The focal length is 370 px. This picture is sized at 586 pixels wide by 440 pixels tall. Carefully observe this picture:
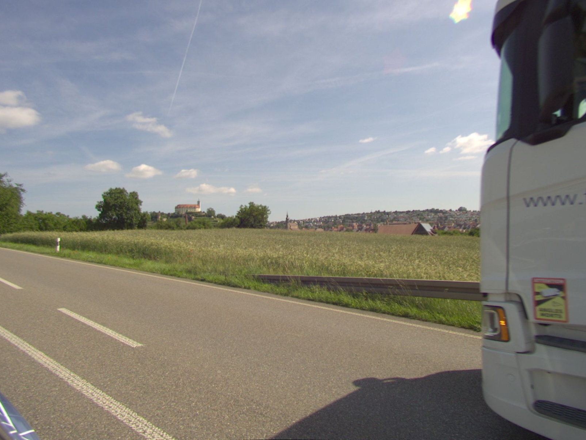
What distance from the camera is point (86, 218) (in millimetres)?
67891

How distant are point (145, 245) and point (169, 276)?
27.8 ft

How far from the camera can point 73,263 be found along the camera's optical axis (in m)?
17.1

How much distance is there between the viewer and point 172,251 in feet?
56.7

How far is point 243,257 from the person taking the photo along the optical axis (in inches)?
565

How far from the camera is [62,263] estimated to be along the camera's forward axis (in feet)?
54.3

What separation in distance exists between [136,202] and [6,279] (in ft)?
214

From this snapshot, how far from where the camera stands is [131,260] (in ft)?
59.6

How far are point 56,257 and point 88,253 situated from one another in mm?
1595

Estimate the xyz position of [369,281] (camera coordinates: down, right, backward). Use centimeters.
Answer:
(185, 238, -1135)

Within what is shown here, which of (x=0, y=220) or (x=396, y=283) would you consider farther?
(x=0, y=220)

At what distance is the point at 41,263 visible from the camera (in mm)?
16596

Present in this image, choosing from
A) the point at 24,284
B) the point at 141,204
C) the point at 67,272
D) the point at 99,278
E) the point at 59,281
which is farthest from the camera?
the point at 141,204

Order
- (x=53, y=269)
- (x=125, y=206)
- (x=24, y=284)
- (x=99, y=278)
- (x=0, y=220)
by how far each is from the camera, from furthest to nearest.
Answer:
(x=125, y=206) > (x=0, y=220) > (x=53, y=269) > (x=99, y=278) > (x=24, y=284)

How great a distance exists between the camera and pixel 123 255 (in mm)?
20552

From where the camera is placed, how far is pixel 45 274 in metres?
12.0

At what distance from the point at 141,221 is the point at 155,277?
2534 inches

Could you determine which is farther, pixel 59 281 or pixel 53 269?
pixel 53 269

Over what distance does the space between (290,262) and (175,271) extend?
389 centimetres

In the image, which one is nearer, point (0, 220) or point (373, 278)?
point (373, 278)

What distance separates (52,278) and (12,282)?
3.65ft

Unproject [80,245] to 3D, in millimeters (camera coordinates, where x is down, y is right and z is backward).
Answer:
(1690, -14427, -24558)

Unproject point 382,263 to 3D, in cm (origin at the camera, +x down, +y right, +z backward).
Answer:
(156, 331, -1358)
